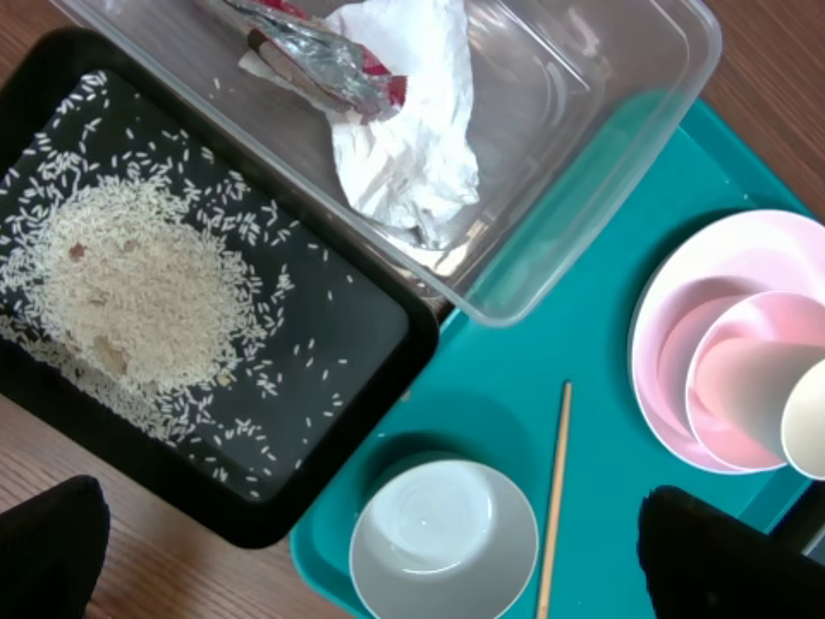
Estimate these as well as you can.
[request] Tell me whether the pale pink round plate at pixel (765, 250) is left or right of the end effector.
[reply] Right
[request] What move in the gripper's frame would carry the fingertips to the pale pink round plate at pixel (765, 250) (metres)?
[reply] Right: 0.272 m; down: 0.060 m; forward: 0.297 m
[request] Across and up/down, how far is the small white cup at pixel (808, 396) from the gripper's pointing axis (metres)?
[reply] Right: 0.246 m; down: 0.109 m
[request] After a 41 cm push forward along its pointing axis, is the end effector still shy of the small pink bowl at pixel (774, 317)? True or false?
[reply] False
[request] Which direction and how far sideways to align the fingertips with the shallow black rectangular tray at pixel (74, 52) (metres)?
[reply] Left: 0.172 m
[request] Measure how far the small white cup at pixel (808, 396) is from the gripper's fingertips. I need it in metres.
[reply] 0.330 m
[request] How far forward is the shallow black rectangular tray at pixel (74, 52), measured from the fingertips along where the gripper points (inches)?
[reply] 10.9 in
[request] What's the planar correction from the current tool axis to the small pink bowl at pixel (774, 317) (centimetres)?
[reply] Right: 26.2 cm; down: 9.1 cm
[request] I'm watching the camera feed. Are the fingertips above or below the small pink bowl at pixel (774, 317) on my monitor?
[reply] Below
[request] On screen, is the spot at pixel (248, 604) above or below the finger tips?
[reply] Below
